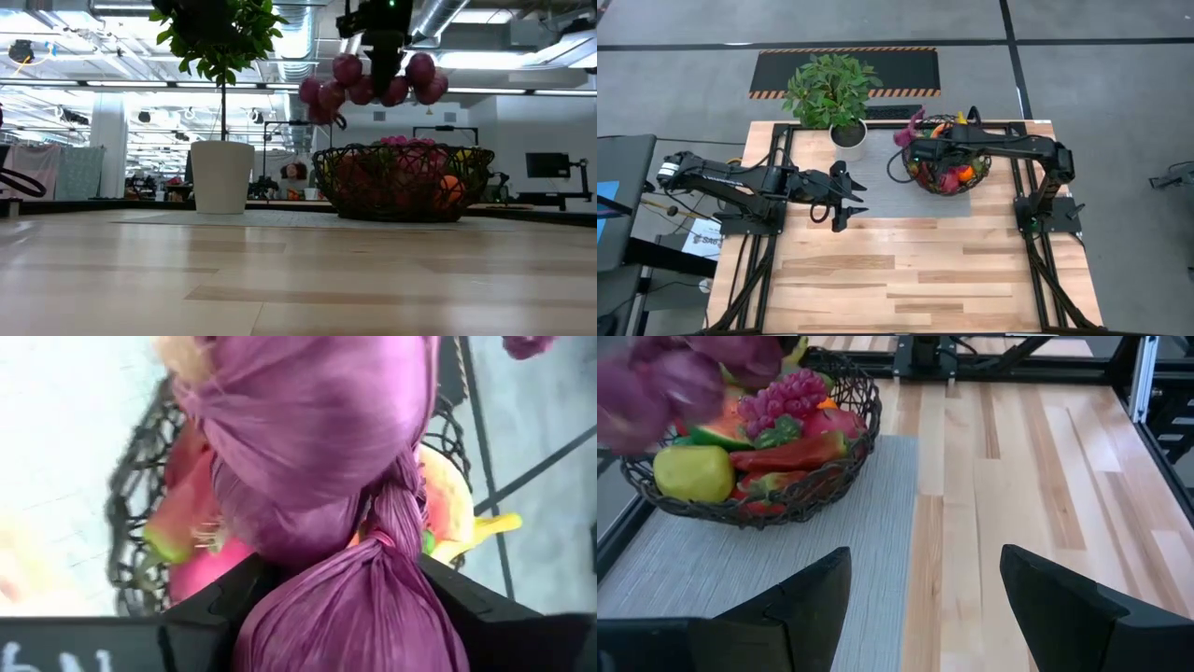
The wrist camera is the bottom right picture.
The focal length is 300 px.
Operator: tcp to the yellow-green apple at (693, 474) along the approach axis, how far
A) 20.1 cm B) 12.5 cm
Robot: A) 20.1 cm
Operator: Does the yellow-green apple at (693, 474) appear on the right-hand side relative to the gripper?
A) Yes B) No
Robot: B) No
